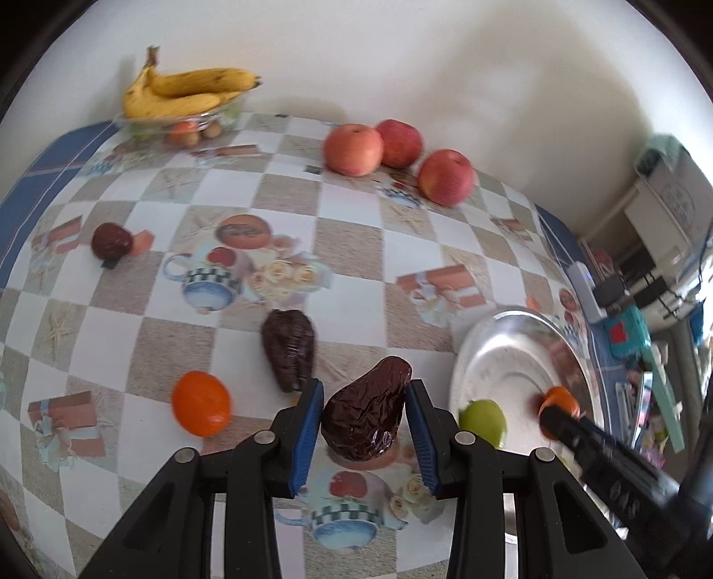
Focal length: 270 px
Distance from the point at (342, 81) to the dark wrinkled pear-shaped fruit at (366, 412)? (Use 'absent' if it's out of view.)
44.9 cm
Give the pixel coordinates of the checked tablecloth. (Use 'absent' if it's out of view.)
(348, 250)
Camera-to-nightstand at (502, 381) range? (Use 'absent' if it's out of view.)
absent
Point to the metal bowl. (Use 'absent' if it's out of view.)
(504, 356)
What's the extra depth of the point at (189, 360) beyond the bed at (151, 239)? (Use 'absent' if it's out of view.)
absent
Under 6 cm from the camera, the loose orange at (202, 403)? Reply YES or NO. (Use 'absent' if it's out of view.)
NO
